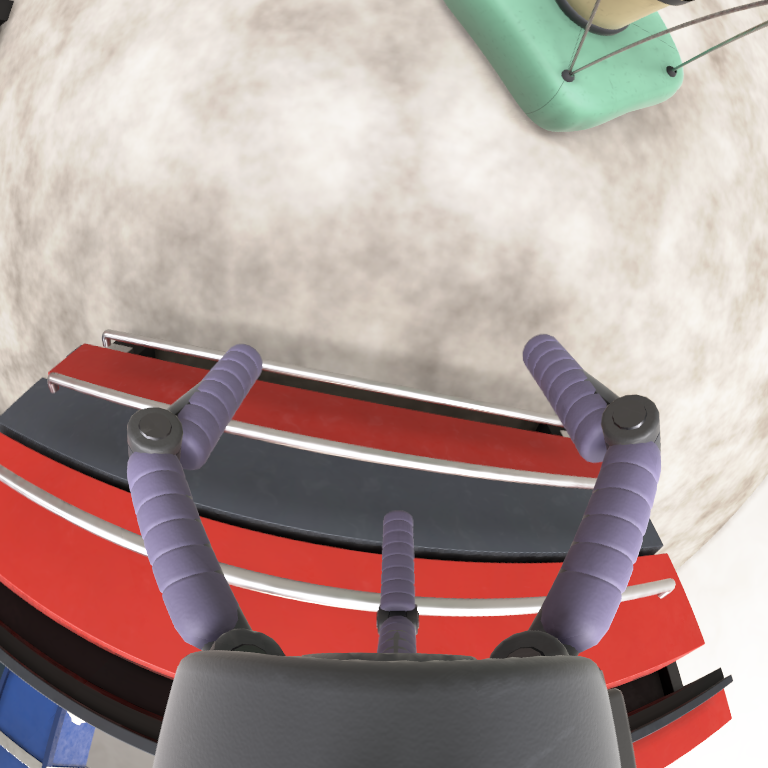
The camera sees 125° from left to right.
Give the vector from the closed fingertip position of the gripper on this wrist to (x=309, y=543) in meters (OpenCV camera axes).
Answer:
(-0.112, 0.218, 0.340)

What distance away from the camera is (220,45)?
51.3 cm

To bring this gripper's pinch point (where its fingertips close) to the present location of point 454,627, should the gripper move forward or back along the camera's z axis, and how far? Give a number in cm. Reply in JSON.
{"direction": "forward", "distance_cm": 26.5}

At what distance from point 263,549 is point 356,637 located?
0.18m

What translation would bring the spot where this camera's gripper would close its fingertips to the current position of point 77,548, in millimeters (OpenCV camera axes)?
(-444, 222, 201)

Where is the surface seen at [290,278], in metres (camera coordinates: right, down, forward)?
(-0.243, -0.274, 0.865)

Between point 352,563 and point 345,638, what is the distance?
116 millimetres

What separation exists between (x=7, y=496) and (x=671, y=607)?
1219mm

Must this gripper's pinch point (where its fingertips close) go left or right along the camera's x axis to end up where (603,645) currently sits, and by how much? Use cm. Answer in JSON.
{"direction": "right", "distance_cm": 34.1}

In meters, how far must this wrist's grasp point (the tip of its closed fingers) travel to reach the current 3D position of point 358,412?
0.63

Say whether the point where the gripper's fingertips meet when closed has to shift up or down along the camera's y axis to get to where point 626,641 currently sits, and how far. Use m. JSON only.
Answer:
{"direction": "down", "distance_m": 0.409}

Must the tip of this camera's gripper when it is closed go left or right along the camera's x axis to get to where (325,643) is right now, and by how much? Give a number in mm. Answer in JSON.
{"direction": "left", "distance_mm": 76}

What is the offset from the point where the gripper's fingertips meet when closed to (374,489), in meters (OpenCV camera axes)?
(-0.020, 0.166, 0.456)

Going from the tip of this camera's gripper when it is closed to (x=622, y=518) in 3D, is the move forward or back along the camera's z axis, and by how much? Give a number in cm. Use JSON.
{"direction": "back", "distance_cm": 7.9}

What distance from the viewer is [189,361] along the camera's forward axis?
39.57 inches

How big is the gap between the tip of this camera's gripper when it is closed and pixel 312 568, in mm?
403

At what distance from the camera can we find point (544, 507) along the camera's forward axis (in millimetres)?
617

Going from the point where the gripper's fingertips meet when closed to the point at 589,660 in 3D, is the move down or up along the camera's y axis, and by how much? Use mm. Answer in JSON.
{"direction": "down", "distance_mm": 27}

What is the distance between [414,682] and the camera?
0.089 feet

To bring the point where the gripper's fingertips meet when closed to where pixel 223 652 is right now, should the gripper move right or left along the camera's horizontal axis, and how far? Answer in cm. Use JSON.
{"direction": "left", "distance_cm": 2.5}
